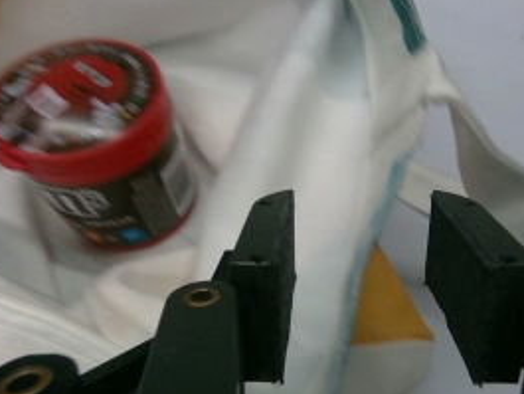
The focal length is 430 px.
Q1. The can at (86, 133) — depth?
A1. 14.8 centimetres

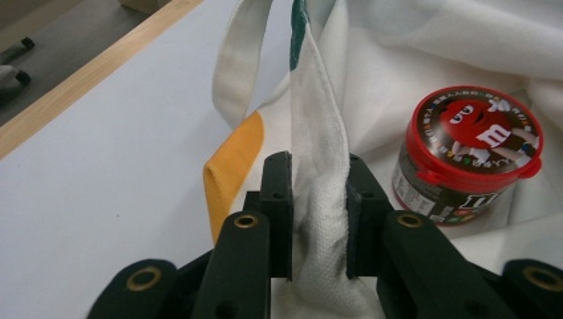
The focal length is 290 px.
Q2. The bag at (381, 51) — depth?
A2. 21.8 centimetres

